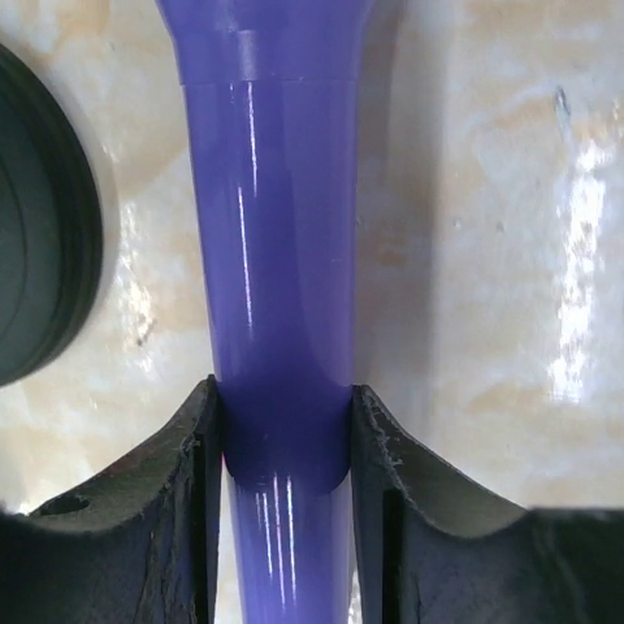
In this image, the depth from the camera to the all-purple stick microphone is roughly 9.7 centimeters.
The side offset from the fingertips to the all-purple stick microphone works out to 0.3 centimeters to the left.
